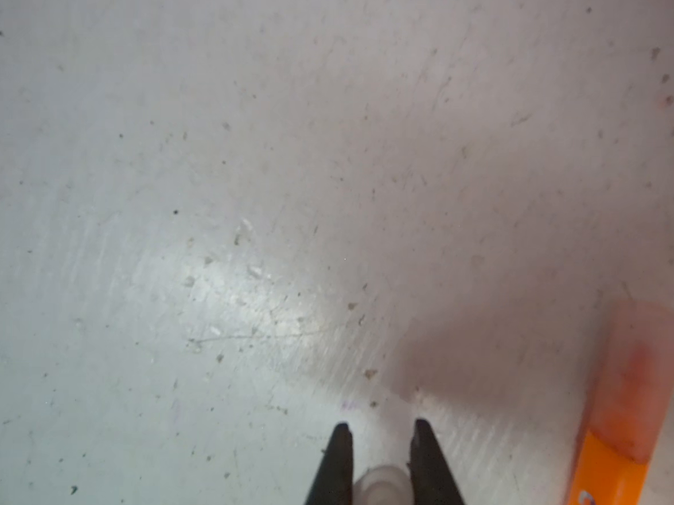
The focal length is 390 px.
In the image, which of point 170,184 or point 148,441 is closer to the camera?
point 170,184

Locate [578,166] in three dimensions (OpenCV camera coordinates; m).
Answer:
(0.062, -0.021, 0.092)

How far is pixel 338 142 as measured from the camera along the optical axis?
102 mm

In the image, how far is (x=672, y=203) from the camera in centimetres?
8.9

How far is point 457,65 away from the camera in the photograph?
3.62 inches

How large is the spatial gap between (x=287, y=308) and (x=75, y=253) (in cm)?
6.7

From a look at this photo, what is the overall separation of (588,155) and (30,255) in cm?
16.4

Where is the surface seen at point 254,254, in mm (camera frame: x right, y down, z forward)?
(-23, 0, 115)

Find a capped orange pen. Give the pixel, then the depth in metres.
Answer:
(606, 489), 0.099 metres

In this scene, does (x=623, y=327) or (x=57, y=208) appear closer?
(x=623, y=327)

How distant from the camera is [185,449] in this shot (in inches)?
5.35

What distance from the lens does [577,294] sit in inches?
3.92

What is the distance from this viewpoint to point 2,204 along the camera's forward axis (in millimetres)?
127

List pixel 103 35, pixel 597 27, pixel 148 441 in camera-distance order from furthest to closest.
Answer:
pixel 148 441 → pixel 103 35 → pixel 597 27

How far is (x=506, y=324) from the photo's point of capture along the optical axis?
106 mm

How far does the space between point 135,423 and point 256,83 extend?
10.9 centimetres

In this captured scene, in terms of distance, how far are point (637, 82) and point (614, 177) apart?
0.022m

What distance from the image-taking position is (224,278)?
0.390 ft
